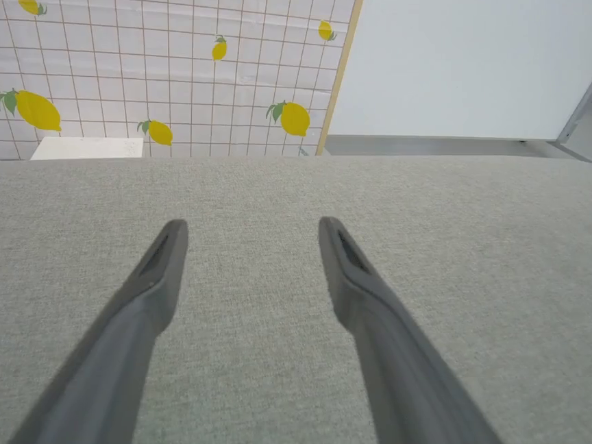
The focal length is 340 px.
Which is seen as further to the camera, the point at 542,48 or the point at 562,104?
the point at 562,104

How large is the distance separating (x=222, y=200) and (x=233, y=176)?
43mm

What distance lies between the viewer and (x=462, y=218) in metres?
0.303

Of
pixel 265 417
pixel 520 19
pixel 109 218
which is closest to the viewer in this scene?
pixel 265 417

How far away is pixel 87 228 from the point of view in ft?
0.655

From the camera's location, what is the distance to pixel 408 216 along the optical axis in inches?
11.39

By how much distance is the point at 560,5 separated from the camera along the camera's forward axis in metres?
1.127

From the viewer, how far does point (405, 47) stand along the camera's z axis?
1.042 metres

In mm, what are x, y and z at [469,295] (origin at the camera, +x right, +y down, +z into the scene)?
(106, 45, 226)

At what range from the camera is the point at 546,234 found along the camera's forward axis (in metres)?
0.311

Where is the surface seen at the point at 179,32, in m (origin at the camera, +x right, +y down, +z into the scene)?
(-0.238, -0.392, 0.638)

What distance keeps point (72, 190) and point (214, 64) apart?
0.574 metres

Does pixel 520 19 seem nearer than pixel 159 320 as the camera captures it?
No

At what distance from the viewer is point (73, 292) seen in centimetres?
16.1

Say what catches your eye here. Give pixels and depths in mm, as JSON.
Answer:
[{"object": "lemon-patterned panel", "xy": [79, 61], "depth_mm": 603}]

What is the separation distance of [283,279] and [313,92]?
0.724m

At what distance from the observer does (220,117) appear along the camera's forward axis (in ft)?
2.586

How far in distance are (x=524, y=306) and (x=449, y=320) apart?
59 millimetres
